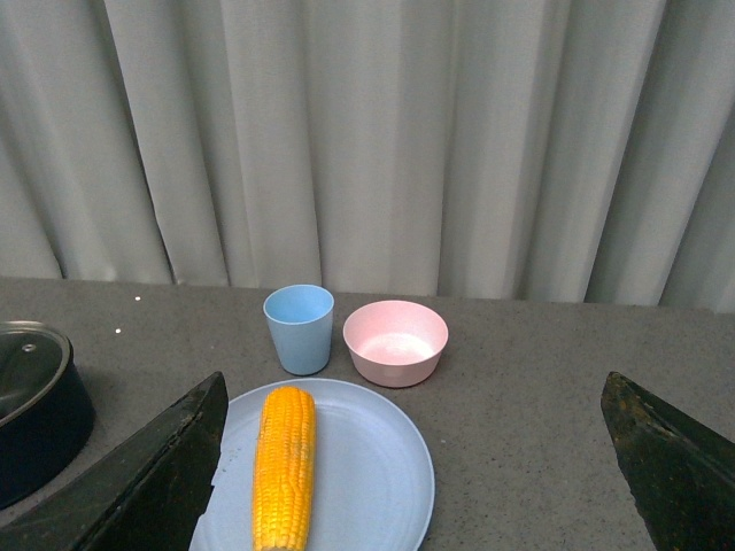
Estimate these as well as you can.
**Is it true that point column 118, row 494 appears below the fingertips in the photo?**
Yes

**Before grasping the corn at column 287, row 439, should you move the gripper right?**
No

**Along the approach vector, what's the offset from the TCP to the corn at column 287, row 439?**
193 millimeters

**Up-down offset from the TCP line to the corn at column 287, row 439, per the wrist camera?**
Down 241 millimeters

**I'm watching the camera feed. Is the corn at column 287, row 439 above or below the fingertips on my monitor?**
Below

